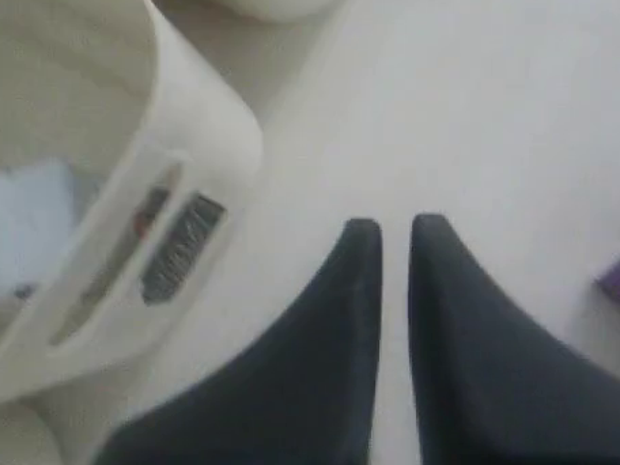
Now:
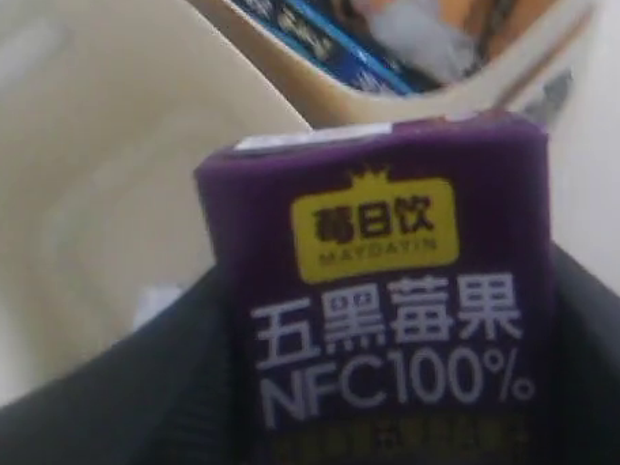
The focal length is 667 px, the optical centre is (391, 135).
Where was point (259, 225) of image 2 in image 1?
moved
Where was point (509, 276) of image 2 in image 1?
moved
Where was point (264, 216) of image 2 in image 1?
moved
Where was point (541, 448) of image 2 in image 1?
on the gripper
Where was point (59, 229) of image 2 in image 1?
out of view
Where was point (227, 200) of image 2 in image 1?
moved
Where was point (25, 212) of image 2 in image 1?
out of view
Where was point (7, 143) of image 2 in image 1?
out of view
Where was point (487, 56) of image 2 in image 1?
out of view
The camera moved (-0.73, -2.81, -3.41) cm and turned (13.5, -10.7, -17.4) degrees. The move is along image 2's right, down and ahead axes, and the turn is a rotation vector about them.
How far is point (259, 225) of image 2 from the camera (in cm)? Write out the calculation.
Same point in image 1: it moved, so can't triangulate
Depth ≈ 9.0 cm
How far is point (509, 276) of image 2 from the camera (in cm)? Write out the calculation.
Same point in image 1: it moved, so can't triangulate
Depth ≈ 9.1 cm
